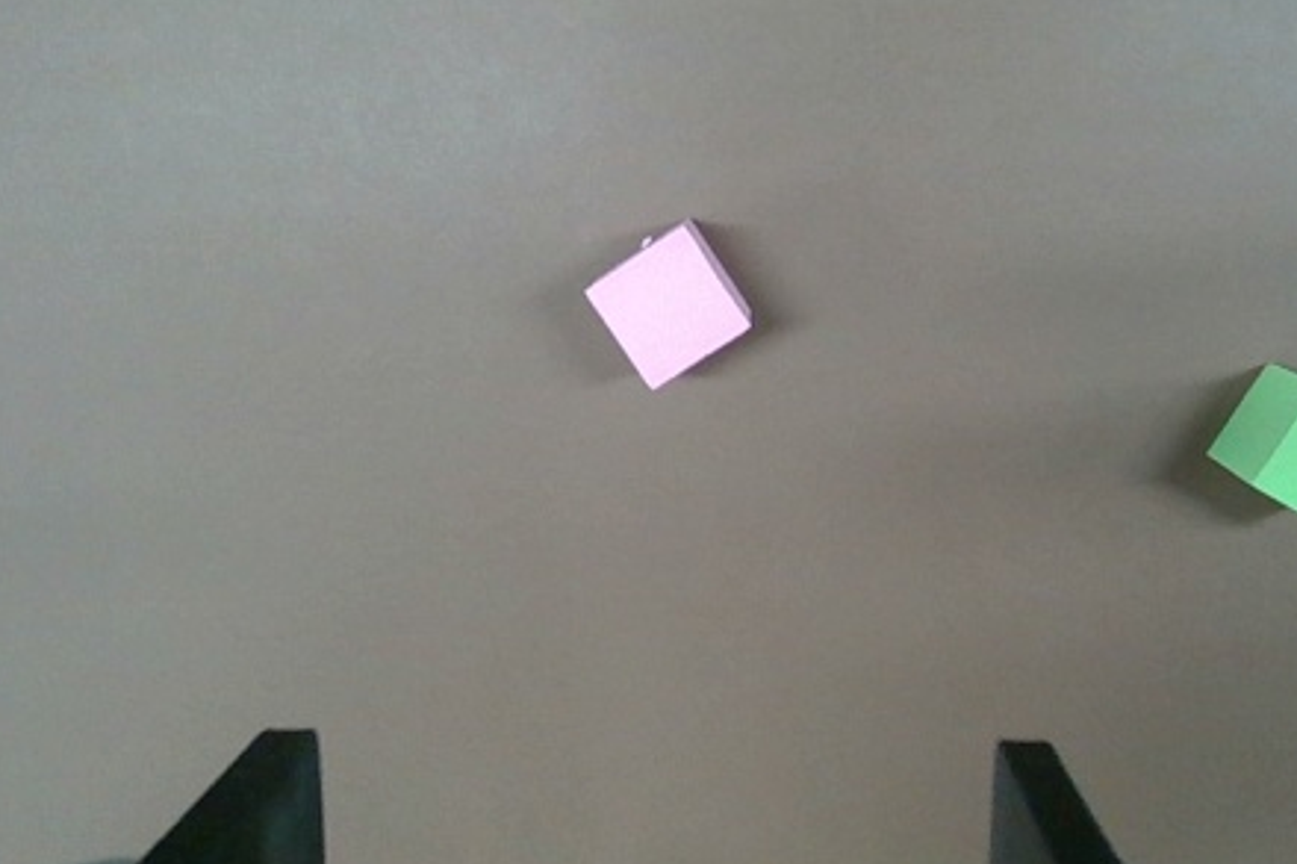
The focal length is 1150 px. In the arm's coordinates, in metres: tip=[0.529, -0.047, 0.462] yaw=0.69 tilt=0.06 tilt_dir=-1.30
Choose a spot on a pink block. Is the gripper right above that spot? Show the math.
Pink block: pixel (670, 305)
Spot straight below the gripper: (736, 354)
Offset right in the image ≈ -0.030 m
Offset up in the image ≈ 0.034 m
Image right, in the arm's axes = (cos(yaw), sin(yaw)) = (cos(0.69), sin(0.69)) = (0.771, 0.637)
Image up, in the arm's axes = (-sin(yaw), cos(yaw)) = (-0.637, 0.771)
Move = offset right × image right + offset up × image up = -0.030 × (0.771, 0.637) + 0.034 × (-0.637, 0.771) = (-0.045, 0.007) m
New position = tip + move = (0.529, -0.047) + (-0.045, 0.007) = (0.484, -0.040) m
Length of the move = √((-0.045)² + 0.007²) = 0.046 m
Lined up (within 0.02 m)? 0.046 ≥ 0.02, so no
